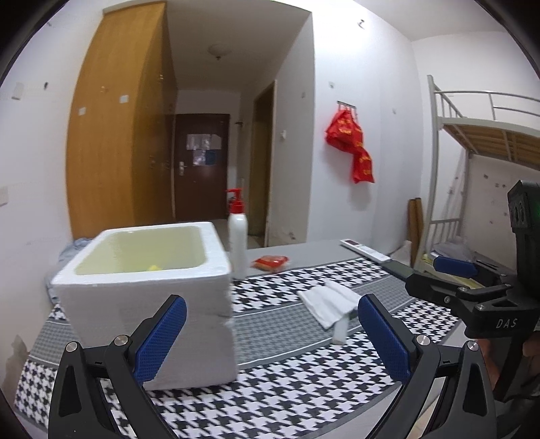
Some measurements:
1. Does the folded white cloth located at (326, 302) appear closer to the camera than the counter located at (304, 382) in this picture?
No
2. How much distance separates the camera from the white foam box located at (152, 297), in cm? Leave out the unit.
14.2
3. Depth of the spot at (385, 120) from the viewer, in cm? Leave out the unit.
155.9
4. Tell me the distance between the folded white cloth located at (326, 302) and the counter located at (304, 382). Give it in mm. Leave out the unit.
171
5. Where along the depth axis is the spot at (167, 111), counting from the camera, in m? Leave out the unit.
2.287
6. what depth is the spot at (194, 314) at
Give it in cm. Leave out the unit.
16.1
